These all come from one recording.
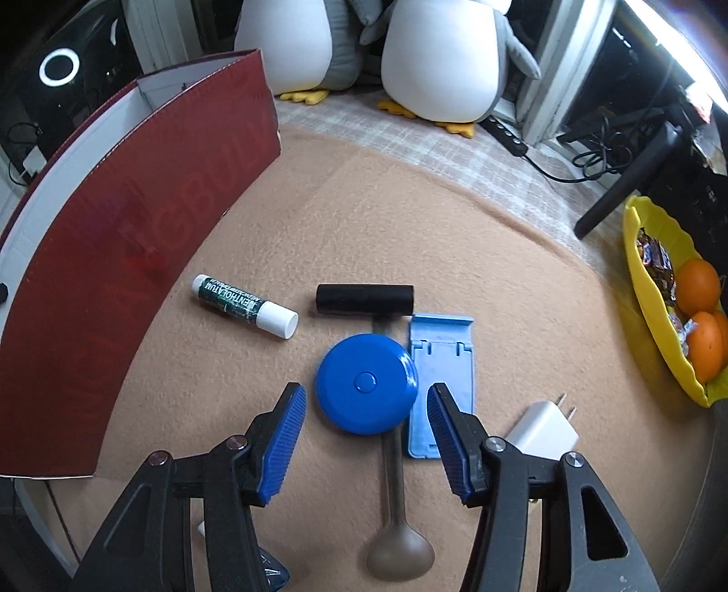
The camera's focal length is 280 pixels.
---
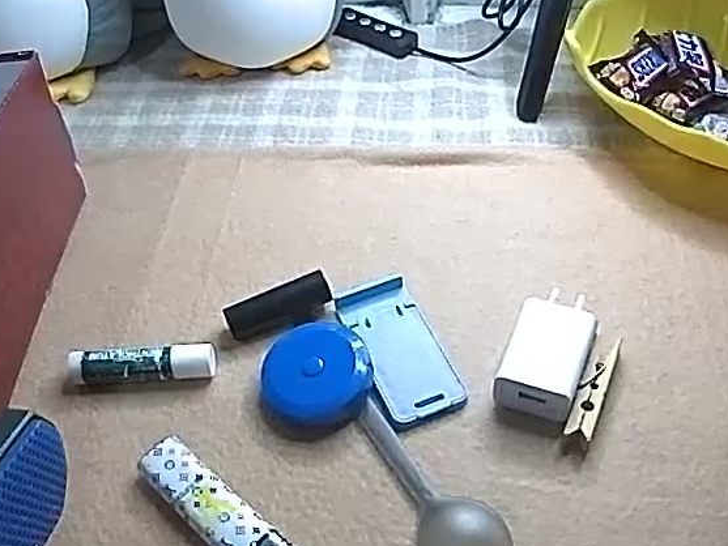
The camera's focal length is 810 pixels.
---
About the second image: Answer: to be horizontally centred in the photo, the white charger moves left.
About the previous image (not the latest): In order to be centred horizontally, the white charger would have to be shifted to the left.
